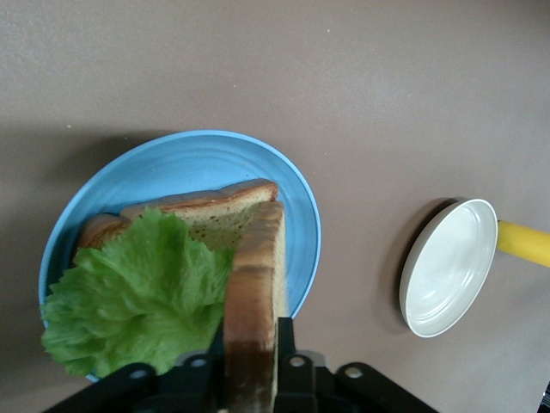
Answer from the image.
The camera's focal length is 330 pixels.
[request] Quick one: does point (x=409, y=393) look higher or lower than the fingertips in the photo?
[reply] lower
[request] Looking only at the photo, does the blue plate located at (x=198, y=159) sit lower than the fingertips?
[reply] no
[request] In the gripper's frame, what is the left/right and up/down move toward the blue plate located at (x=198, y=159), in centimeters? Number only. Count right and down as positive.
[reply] [-4.5, -9.1]
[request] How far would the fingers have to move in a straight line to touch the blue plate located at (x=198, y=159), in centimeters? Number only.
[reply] 12.7
